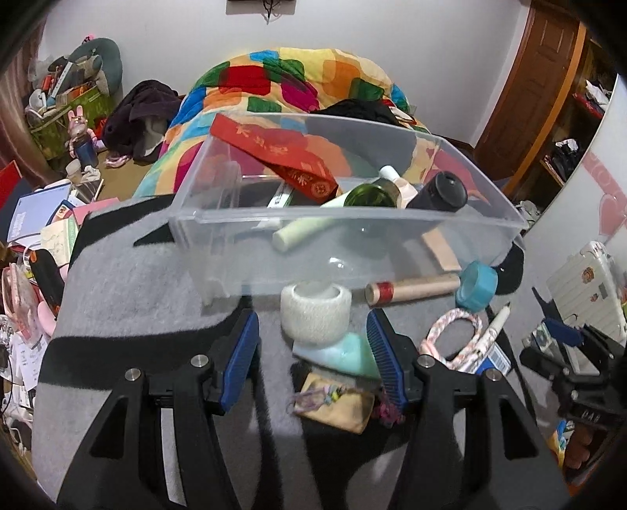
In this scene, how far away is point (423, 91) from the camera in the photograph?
148.9 centimetres

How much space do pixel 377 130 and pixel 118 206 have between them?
29.4 centimetres

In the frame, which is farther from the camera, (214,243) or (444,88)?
(444,88)

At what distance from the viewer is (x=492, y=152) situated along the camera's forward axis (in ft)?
5.41

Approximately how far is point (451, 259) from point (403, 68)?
6.193 ft

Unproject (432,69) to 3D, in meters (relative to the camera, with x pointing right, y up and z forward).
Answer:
(0.931, 1.440, 1.303)

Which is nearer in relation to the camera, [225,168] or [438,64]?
[225,168]

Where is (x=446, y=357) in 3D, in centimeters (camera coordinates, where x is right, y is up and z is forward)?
(9.3, -7.3, 13.9)

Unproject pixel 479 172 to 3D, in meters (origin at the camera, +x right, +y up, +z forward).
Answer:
(0.170, 0.083, 0.195)

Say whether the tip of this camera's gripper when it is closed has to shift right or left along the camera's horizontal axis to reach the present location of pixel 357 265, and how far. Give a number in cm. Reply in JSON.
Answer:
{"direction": "right", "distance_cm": 2.7}

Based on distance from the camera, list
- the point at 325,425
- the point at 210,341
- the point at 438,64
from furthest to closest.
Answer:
the point at 438,64 → the point at 210,341 → the point at 325,425

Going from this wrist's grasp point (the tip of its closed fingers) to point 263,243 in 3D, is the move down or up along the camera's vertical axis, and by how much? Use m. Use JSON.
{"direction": "up", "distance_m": 0.040}

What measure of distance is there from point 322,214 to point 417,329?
110mm

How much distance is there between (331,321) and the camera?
0.12 meters

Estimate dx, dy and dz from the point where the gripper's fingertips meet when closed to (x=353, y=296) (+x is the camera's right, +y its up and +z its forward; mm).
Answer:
(28, 4, 36)

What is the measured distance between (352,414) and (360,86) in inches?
35.18

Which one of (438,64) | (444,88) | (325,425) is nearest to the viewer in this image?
(325,425)

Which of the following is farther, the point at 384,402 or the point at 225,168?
the point at 225,168

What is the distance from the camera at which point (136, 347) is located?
113 mm

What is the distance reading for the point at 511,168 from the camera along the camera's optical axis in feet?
4.80

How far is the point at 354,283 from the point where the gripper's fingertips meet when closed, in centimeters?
4.5

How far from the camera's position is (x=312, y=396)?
0.11m

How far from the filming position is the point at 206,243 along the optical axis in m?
0.11

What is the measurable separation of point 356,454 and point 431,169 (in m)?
0.31

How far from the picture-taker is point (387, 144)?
244 millimetres

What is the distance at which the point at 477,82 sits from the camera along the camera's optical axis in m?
1.35

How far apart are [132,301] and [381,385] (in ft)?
0.57
